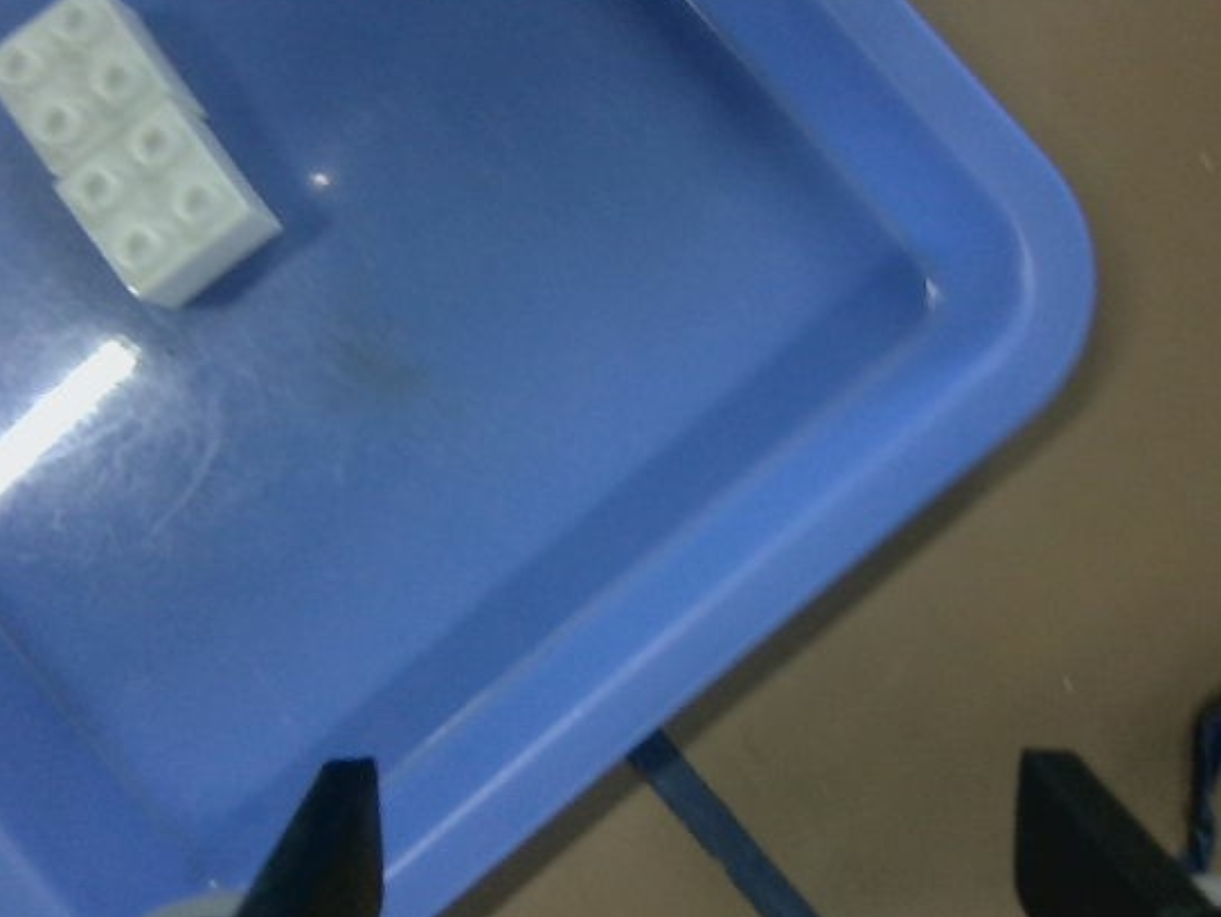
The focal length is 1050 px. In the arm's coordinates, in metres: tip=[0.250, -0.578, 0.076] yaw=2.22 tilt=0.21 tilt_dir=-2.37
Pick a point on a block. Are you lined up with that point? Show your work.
Block: at (167, 208)
Going straight down, the gripper lands at: (682, 716)
Gap right in the image ~ -0.108 m
Gap up in the image ~ 0.107 m
Image right, in the arm's axes = (cos(yaw), sin(yaw)) = (cos(2.22), sin(2.22)) = (-0.605, 0.797)
Image up, in the arm's axes = (-sin(yaw), cos(yaw)) = (-0.797, -0.605)
Move = gap right * image right + gap up * image up = -0.108 * (-0.605, 0.797) + 0.107 * (-0.797, -0.605) = (-0.020, -0.151) m
Goal = tip + move = (0.250, -0.578) + (-0.020, -0.151) = (0.230, -0.729) m
Distance to move = sqrt((-0.020)**2 + (-0.151)**2) = 0.152 m
Lined up (within 0.02 m)? 0.152 >= 0.02, so no
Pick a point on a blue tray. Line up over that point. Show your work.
Blue tray: at (667, 271)
Going straight down, the gripper lands at: (682, 716)
Gap right in the image ~ 0.000 m
Gap up in the image ~ 0.096 m
Image right, in the arm's axes = (cos(yaw), sin(yaw)) = (cos(2.22), sin(2.22)) = (-0.605, 0.797)
Image up, in the arm's axes = (-sin(yaw), cos(yaw)) = (-0.797, -0.605)
Move = gap right * image right + gap up * image up = 0.000 * (-0.605, 0.797) + 0.096 * (-0.797, -0.605) = (-0.077, -0.058) m
Goal = tip + move = (0.250, -0.578) + (-0.077, -0.058) = (0.173, -0.636) m
Distance to move = sqrt((-0.077)**2 + (-0.058)**2) = 0.096 m
Lined up before moving (within 0.02 m)? 0.096 >= 0.02, so no
